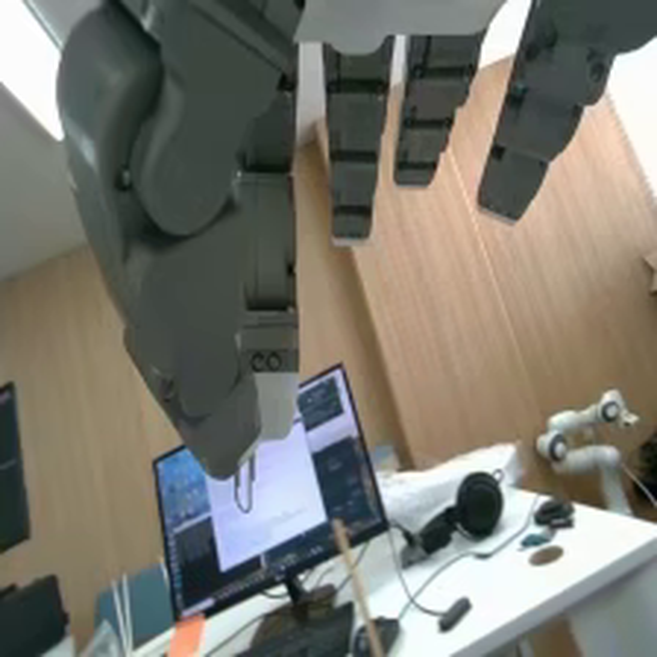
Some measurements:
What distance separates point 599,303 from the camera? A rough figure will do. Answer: Roughly 285 cm from the viewpoint.
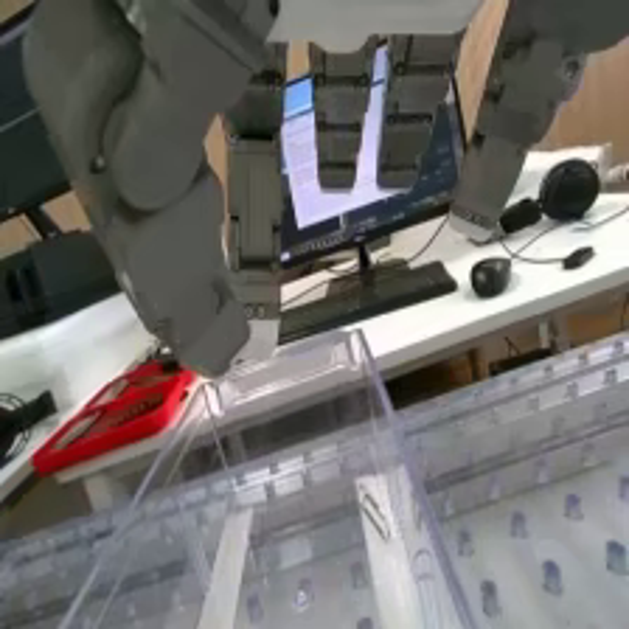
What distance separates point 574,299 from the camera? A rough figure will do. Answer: Roughly 55 cm from the viewpoint.
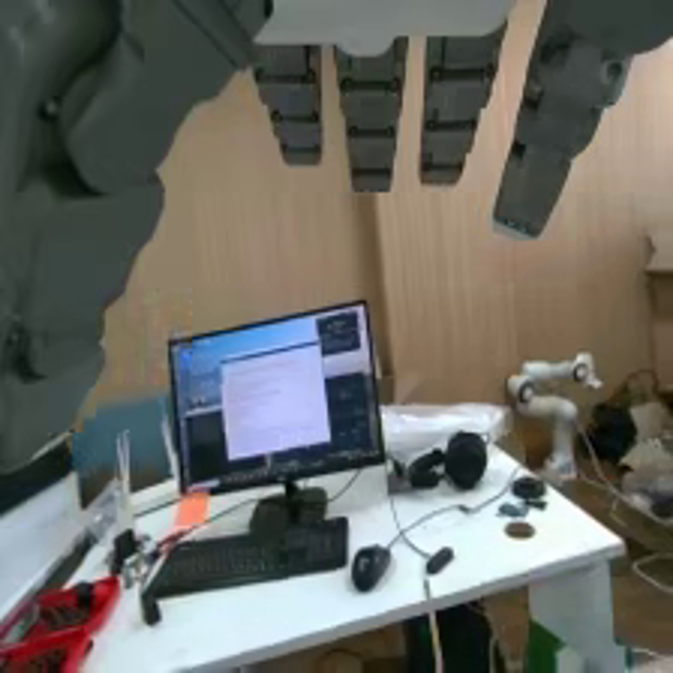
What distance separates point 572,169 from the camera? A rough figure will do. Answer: Roughly 292 cm from the viewpoint.
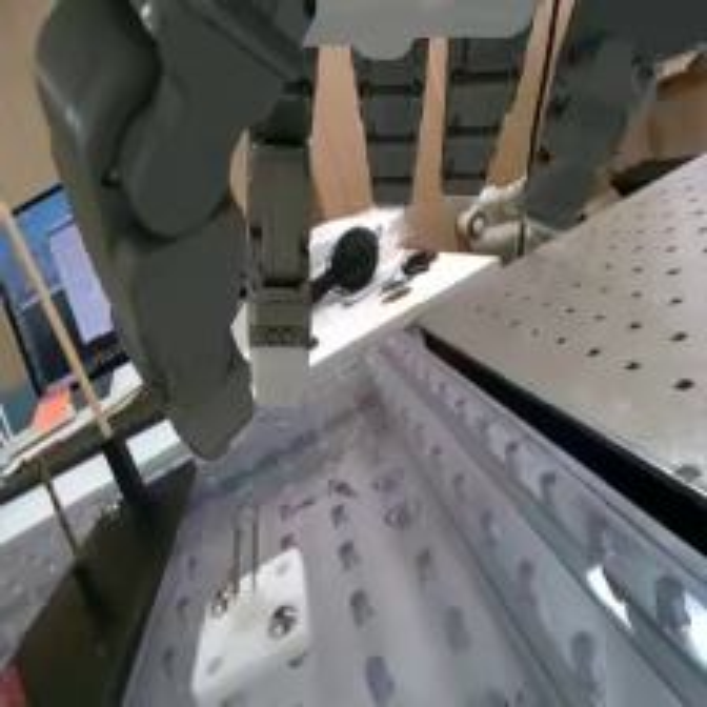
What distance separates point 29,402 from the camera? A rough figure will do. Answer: Roughly 225 cm from the viewpoint.
